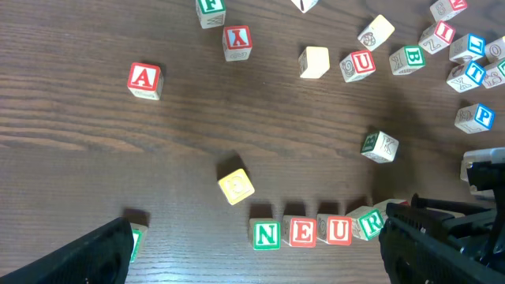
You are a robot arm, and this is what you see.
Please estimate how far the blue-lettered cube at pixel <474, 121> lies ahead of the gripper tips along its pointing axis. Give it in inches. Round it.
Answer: Approximately 10 inches.
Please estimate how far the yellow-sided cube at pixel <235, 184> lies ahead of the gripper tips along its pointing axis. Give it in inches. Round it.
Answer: Approximately 6 inches.
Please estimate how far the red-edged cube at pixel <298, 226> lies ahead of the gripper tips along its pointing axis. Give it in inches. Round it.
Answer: Approximately 6 inches.
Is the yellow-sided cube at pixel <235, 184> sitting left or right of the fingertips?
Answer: Looks like left.
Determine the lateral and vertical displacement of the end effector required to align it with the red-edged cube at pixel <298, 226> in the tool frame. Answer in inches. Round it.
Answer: To line the gripper up with the red-edged cube at pixel <298, 226> in its own frame, it should move 2 inches right and 5 inches down.
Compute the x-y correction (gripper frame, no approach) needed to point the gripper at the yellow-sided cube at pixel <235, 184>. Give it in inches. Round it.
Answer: The alignment correction needed for the yellow-sided cube at pixel <235, 184> in the end effector's frame is 1 inch left and 4 inches down.
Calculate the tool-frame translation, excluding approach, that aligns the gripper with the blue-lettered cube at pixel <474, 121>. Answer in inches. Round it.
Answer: The alignment correction needed for the blue-lettered cube at pixel <474, 121> in gripper coordinates is 12 inches right and 2 inches down.
